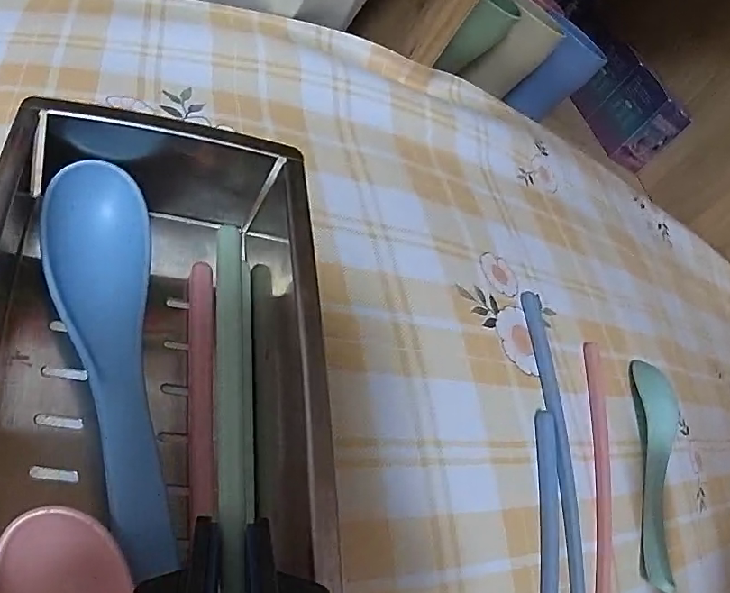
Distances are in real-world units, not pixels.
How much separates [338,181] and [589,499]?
0.189 metres

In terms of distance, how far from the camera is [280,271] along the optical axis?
167 mm

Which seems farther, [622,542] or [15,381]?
[622,542]

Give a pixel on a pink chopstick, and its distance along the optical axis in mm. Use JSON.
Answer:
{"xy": [602, 495], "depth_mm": 243}

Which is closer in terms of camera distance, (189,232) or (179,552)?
(179,552)

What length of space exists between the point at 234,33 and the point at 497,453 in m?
0.253

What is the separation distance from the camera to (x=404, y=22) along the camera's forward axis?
0.347 meters

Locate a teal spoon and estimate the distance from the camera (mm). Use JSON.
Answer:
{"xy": [653, 456], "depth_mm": 273}

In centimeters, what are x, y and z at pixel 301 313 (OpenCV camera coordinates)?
(-1.7, 0.5, 15.0)

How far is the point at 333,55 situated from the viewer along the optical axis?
31.5 centimetres

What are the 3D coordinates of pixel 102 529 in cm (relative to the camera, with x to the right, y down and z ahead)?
(-5.8, 5.2, 10.7)

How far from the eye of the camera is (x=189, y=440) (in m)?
0.153

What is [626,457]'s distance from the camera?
27.0cm

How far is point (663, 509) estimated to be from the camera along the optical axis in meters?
0.267

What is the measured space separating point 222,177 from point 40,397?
9.7cm

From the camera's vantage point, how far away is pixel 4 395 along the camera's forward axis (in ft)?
0.427

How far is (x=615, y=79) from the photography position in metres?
0.594

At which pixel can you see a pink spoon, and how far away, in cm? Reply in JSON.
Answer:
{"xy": [52, 585], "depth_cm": 9.7}

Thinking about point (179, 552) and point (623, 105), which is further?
point (623, 105)

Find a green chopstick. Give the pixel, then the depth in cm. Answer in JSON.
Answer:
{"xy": [230, 369], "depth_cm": 16.8}

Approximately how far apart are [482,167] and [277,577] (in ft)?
0.990

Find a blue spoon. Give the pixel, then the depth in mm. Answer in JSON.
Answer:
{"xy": [104, 296], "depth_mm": 150}
